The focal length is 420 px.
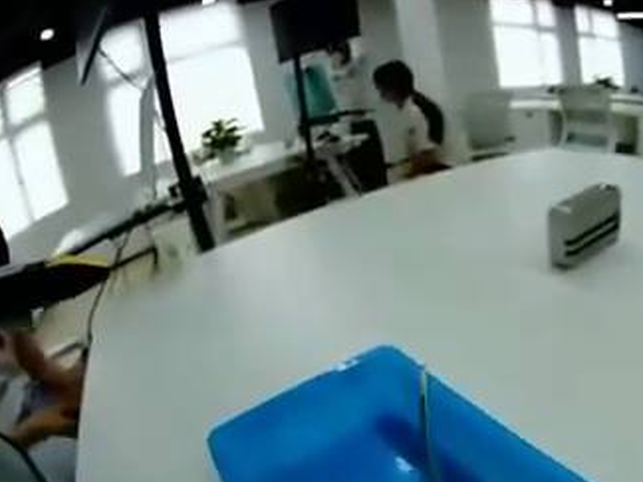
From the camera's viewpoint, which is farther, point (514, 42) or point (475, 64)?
point (514, 42)

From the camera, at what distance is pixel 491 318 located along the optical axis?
1.077ft

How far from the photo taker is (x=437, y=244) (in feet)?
1.692

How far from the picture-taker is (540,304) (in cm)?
32.7

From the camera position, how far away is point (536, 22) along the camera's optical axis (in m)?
4.756

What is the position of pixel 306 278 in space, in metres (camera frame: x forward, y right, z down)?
(0.513, -0.018, 0.046)

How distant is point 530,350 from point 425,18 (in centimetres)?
416.8

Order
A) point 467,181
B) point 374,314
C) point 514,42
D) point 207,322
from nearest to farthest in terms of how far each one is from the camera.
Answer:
1. point 374,314
2. point 207,322
3. point 467,181
4. point 514,42

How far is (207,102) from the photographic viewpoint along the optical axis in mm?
4007

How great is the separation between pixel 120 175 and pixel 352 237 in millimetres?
3828

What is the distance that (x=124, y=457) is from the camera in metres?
0.280

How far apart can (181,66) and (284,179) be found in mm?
2054

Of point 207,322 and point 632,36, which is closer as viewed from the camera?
point 207,322

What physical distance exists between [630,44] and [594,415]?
24.014 ft

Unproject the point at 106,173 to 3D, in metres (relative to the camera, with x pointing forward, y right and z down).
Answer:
(3.718, -2.147, -0.727)

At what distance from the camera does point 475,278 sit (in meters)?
0.402

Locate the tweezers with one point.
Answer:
[425, 451]

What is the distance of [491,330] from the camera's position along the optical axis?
1.022 feet

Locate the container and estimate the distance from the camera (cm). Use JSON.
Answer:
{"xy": [356, 459], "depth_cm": 22.2}
